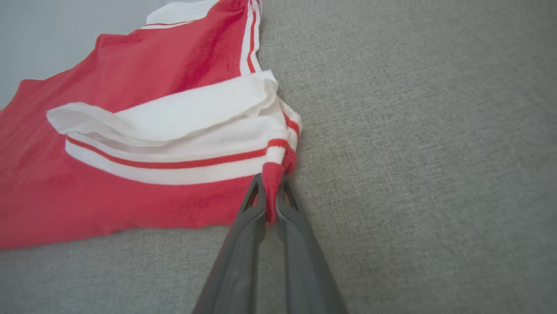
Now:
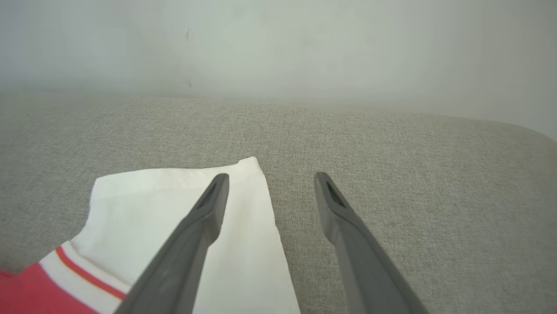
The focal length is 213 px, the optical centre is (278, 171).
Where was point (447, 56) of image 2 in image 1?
out of view
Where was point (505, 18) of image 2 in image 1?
out of view
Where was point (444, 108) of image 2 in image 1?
out of view
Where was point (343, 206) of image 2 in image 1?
on the gripper
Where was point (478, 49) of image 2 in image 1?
out of view
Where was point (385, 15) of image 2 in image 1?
out of view
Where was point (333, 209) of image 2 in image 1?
on the gripper
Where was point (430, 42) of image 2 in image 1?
out of view
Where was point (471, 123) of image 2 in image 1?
out of view
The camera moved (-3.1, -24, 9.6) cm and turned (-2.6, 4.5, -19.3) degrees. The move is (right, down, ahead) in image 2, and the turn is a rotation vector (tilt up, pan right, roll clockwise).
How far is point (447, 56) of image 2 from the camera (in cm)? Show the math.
In image 1: out of view, so can't triangulate
Depth by eye ≈ 29.3 cm
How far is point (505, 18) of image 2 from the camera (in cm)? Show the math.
In image 1: out of view, so can't triangulate
Depth by eye ≈ 24.5 cm
